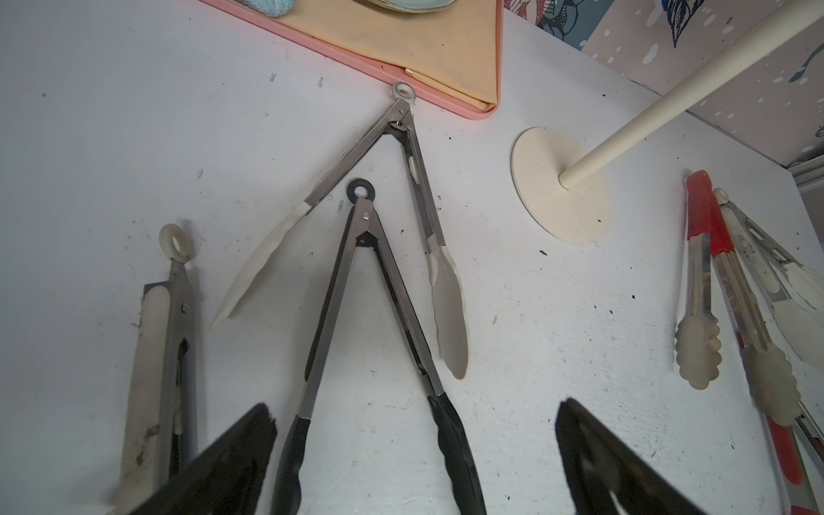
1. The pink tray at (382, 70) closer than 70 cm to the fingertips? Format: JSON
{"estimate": true}
